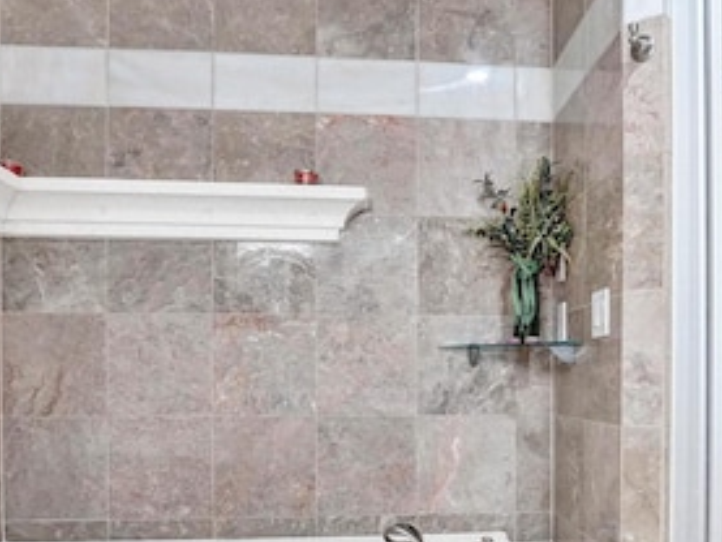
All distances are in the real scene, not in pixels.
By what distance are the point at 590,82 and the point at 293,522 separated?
1.49 metres

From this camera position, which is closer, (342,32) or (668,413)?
(668,413)

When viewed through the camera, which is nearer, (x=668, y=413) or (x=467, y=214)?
(x=668, y=413)

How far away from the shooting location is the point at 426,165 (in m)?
2.23

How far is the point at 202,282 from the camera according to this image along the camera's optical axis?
2.18 m

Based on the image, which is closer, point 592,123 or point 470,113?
point 592,123

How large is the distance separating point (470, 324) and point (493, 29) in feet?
3.02

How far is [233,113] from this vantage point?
2.28m

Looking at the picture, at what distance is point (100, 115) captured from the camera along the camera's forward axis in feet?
7.54

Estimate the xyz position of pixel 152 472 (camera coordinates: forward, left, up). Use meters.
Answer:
(2.11, 0.59, -0.60)

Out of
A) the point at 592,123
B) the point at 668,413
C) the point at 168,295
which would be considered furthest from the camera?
the point at 168,295

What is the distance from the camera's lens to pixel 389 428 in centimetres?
211

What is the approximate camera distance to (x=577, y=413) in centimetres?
185

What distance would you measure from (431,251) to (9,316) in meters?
1.22

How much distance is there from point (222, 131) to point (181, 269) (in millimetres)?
432

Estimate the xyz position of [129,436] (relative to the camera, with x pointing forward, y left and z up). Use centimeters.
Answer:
(213, 66, -49)

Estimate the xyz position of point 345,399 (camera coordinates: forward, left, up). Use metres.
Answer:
(2.13, 0.04, -0.40)

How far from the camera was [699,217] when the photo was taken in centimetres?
153

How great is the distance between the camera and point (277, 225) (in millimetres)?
2135

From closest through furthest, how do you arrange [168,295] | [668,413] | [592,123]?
[668,413] < [592,123] < [168,295]

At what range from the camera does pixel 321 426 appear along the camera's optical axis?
6.94 ft

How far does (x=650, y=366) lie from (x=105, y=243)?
1556mm

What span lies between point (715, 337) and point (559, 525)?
0.79 m
